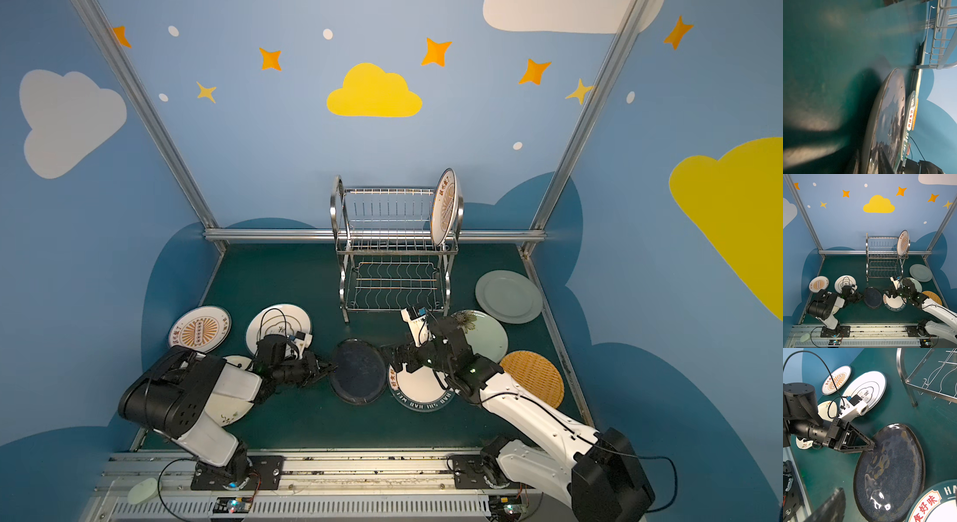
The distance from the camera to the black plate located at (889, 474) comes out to 0.274m.
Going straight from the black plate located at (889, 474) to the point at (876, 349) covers 0.585m.
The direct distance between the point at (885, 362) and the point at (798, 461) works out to 0.488m.
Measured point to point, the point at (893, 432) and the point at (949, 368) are 0.236m apart.
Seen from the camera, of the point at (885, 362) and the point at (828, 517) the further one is the point at (885, 362).
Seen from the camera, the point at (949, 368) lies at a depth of 0.290m.
